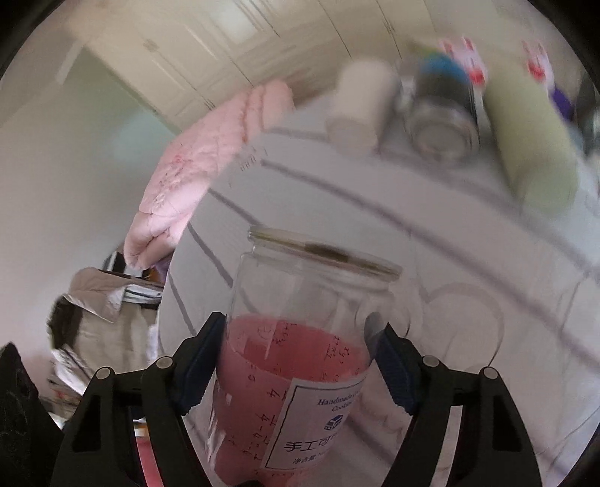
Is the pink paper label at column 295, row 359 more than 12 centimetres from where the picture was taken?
no

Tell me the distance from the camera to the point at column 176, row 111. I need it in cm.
about 151.5 centimetres

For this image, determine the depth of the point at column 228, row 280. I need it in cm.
about 21.2 centimetres

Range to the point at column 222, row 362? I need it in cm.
about 8.4 centimetres

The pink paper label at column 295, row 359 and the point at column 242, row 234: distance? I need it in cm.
about 17.8 centimetres

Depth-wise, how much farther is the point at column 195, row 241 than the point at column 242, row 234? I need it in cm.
about 4.5 centimetres

